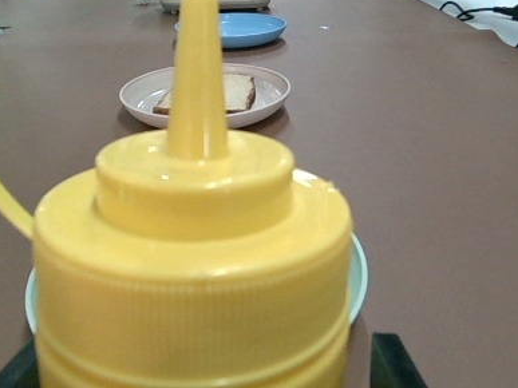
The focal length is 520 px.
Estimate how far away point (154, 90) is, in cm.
64.2
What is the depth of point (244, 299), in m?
0.094
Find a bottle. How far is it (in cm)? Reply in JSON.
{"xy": [193, 256], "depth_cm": 9.5}
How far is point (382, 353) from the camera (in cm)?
13.3
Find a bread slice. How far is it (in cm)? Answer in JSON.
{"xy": [241, 91], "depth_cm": 62.0}
